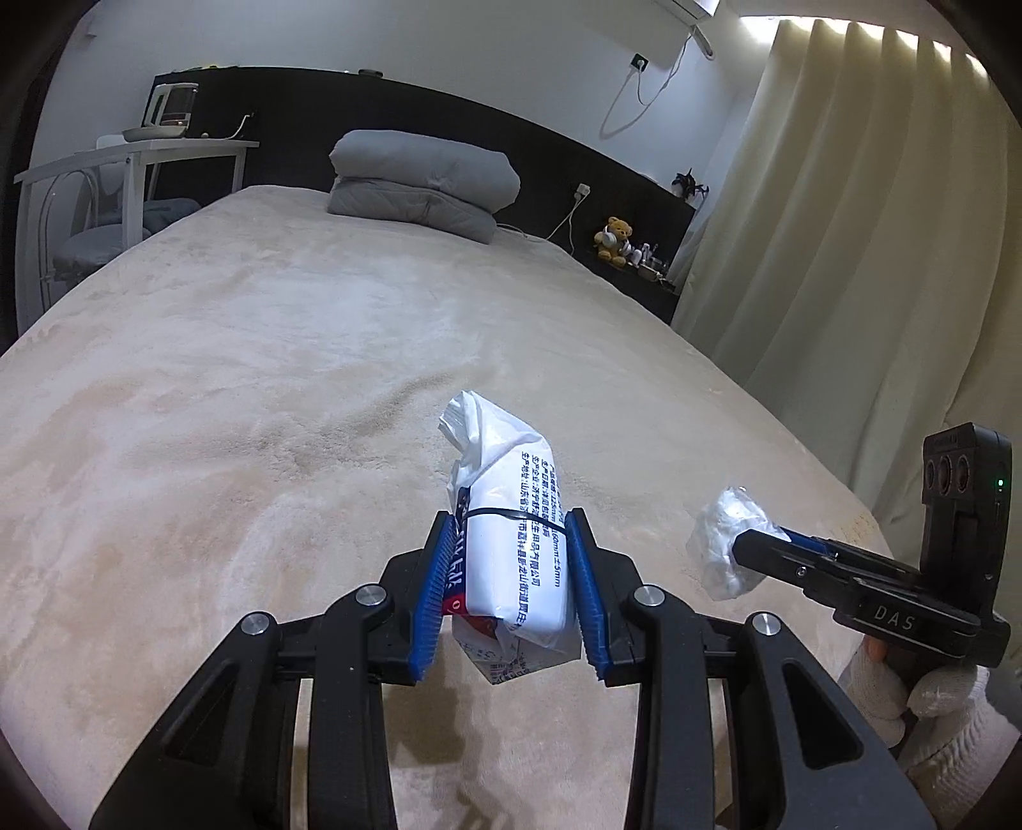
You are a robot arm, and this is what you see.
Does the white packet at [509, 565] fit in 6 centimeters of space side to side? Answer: Yes.
